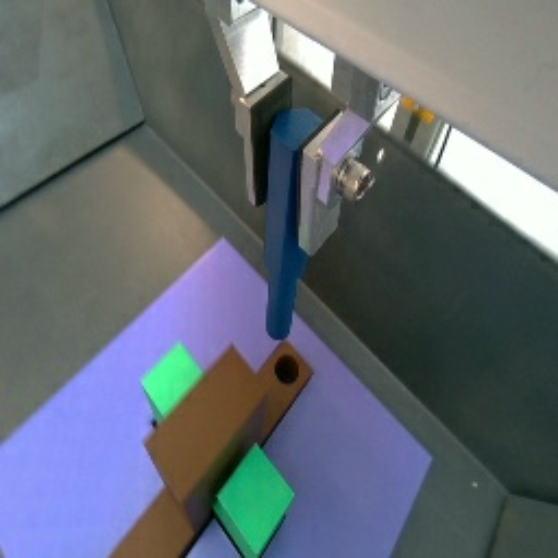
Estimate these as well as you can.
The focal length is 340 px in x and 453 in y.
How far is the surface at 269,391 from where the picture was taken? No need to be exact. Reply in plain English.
The image puts the surface at 269,391 at a depth of 258 mm.
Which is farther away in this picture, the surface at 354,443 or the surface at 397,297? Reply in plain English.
As for the surface at 354,443 and the surface at 397,297, the farther away is the surface at 397,297.
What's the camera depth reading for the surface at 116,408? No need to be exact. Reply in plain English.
By my estimate, the surface at 116,408 is 250 mm from the camera.
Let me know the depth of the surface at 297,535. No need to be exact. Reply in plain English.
The distance from the camera to the surface at 297,535 comes out to 224 mm.
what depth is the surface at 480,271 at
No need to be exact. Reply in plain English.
The surface at 480,271 lies at roughly 269 mm from the camera.
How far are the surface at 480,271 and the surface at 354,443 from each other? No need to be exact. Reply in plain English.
The direct distance between the surface at 480,271 and the surface at 354,443 works out to 143 mm.
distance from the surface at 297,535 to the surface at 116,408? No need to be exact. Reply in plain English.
The vector from the surface at 297,535 to the surface at 116,408 has a length of 145 mm.
